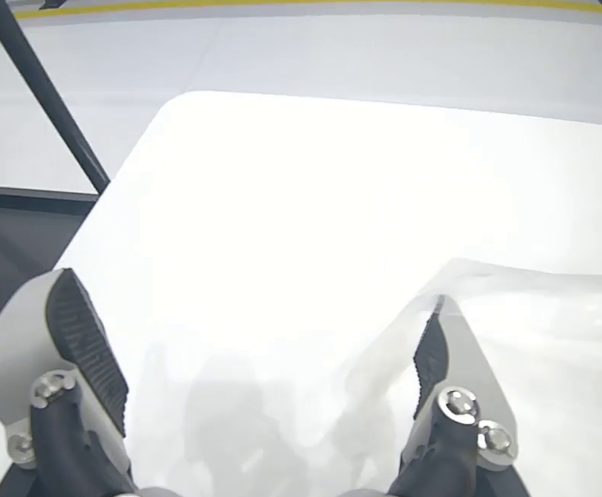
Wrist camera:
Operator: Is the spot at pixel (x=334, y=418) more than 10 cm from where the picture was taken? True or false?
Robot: true
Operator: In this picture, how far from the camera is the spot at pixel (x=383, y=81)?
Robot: 1.432 m or so.
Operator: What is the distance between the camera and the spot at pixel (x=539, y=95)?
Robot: Roughly 1.374 m from the viewpoint.
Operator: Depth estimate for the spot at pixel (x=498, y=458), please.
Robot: It's 0.080 m away.
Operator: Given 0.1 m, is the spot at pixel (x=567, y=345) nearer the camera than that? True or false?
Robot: false
